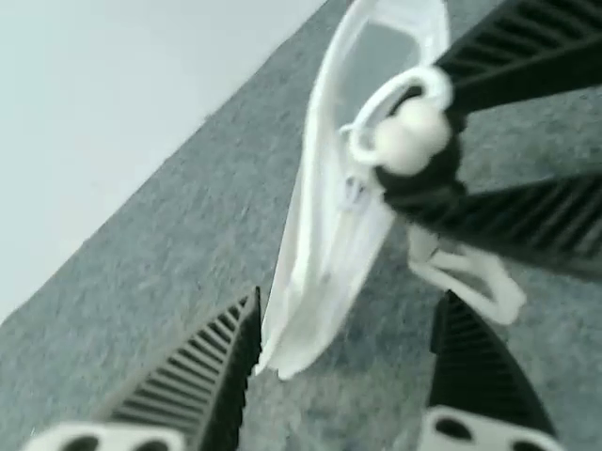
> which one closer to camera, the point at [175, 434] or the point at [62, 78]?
point at [175, 434]
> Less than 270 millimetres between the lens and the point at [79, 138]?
no
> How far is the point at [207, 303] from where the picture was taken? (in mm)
330
